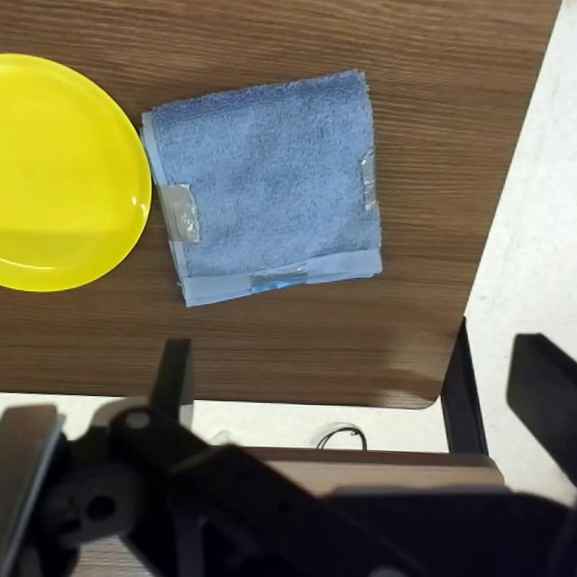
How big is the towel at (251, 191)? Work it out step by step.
Physical size ≈ 16.4 cm
Edges: (162, 206), (372, 171)
Size in pixels = sqrt((372 - 162)^2 + (206 - 171)^2) = 213 px
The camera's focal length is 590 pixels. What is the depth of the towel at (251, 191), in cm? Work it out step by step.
Distance = focal length * physical size / size in pixels = 590 * 16.4 / 213 = 45.4 cm
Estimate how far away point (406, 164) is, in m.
0.468
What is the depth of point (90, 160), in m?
0.453
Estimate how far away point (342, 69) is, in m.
0.432
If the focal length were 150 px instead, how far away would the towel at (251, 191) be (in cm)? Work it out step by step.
Distance = focal length * physical size / size in pixels = 150 * 16.4 / 213 = 11.5 cm
